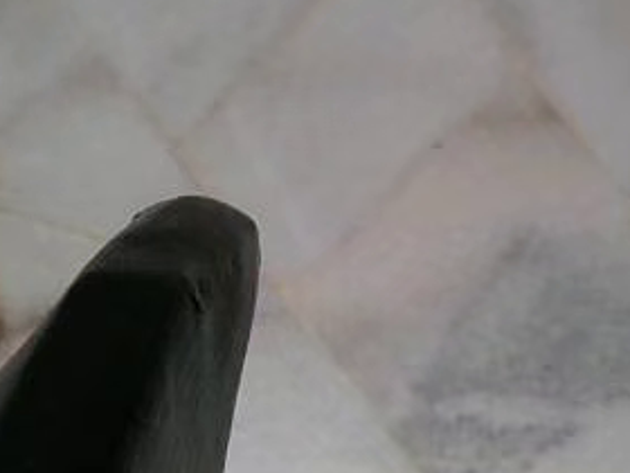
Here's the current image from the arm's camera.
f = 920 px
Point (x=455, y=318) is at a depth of 67cm.
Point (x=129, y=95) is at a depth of 73cm.
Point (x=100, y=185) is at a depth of 75cm.
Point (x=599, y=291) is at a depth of 63cm.
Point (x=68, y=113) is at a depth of 75cm.
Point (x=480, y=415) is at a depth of 67cm.
